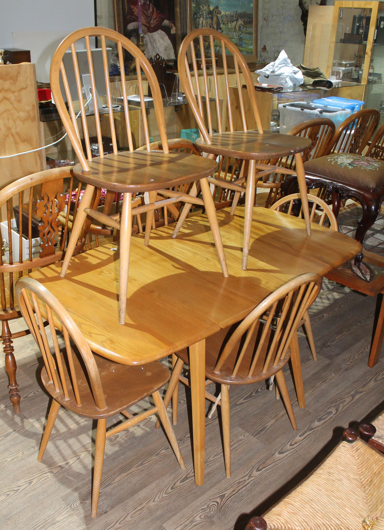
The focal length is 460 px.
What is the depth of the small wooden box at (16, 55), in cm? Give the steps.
Opposite edges: (2, 56), (30, 55)
Real size ~ 18.8 cm
Size in pixels = sqrt((30 - 2)**2 + (56 - 55)**2) = 28 px
Depth = focal length * real size / size in pixels = 460 * 18.8 / 28 = 308.9 cm
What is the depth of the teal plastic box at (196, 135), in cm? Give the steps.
Opposite edges: (180, 135), (215, 132)
Real size ~ 24.5 cm
Size in pixels = sqrt((215 - 180)**2 + (135 - 132)**2) = 35 px
Depth = focal length * real size / size in pixels = 460 * 24.5 / 35 = 322.0 cm
